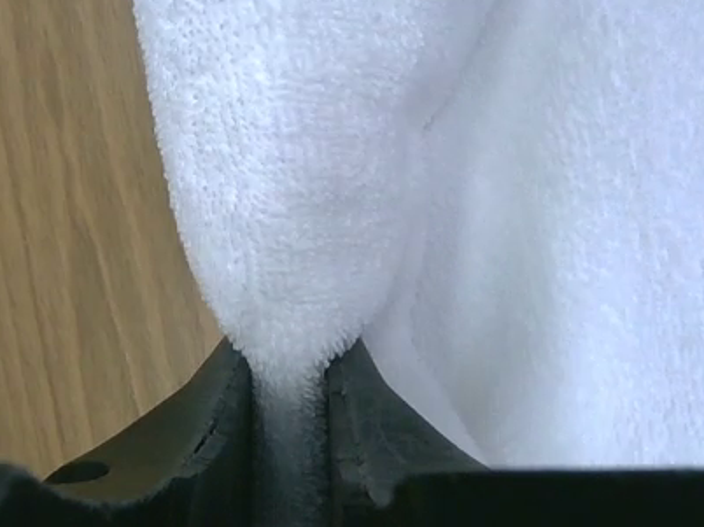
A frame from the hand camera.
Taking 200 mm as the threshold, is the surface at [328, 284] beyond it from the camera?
No.
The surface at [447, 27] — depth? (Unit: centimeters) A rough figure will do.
14 cm.
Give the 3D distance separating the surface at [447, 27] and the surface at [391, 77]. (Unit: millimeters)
22 mm.
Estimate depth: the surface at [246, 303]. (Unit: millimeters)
119 mm.
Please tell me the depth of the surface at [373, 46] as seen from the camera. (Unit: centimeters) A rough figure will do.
12 cm.
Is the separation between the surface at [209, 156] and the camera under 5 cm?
No.
